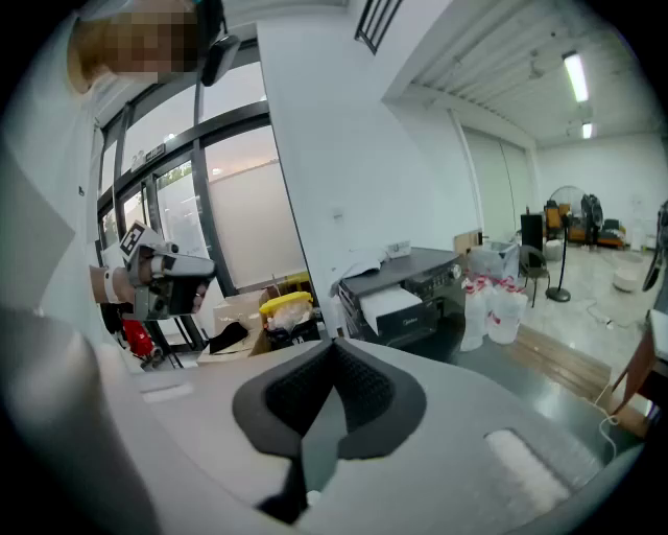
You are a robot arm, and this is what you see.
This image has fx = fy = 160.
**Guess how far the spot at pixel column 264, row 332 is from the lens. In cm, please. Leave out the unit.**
112.3

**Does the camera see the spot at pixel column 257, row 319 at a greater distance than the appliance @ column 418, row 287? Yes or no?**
Yes.

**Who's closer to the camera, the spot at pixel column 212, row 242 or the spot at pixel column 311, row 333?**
spot at pixel column 311, row 333

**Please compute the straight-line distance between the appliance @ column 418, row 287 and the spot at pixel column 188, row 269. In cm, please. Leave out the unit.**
70.7

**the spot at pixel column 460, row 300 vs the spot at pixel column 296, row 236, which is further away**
spot at pixel column 296, row 236

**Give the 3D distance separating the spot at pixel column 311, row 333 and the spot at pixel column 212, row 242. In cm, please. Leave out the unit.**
144.1

